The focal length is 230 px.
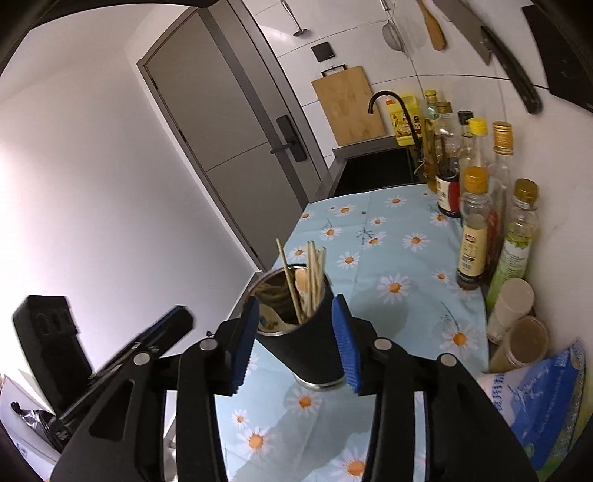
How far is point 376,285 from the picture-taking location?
1.315 ft

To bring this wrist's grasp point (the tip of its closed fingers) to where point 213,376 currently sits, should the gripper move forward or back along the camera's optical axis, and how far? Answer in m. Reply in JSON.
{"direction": "back", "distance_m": 0.062}

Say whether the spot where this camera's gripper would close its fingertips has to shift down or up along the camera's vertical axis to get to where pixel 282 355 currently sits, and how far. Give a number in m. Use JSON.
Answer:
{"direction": "down", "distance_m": 0.086}

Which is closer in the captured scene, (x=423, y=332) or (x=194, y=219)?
(x=423, y=332)

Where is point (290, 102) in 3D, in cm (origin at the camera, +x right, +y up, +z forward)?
(-1.7, 73.9, 100.1)

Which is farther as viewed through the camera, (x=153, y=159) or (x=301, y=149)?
(x=153, y=159)

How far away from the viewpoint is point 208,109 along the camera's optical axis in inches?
45.67

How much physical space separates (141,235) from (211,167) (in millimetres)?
670

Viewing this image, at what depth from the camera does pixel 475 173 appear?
20.2 centimetres

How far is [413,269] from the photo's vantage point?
0.387m

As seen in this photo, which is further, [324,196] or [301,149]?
[301,149]

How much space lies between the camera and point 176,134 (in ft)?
4.388

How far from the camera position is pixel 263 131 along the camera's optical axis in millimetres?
1178

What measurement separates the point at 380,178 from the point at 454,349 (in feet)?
3.035

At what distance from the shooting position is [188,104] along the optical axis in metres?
1.161

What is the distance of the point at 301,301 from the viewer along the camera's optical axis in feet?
0.913

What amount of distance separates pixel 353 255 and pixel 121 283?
129.9 centimetres

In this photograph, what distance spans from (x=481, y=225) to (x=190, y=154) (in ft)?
5.553

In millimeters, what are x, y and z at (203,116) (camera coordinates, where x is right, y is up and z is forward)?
(-579, 829, 1206)

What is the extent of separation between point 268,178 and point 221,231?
2.131 feet

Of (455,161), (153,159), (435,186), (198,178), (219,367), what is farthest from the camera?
(198,178)

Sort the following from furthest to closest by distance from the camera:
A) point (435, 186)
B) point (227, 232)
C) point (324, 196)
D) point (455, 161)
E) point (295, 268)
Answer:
point (227, 232)
point (324, 196)
point (435, 186)
point (455, 161)
point (295, 268)

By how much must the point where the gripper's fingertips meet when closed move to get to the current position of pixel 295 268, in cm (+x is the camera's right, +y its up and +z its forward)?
(0.0, 0.9, 15.2)

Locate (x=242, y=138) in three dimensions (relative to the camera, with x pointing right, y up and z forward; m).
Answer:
(-0.312, 0.655, 1.246)

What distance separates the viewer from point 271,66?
881 mm

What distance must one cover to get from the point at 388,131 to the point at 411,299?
0.891m

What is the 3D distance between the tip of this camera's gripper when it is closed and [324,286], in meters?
0.110
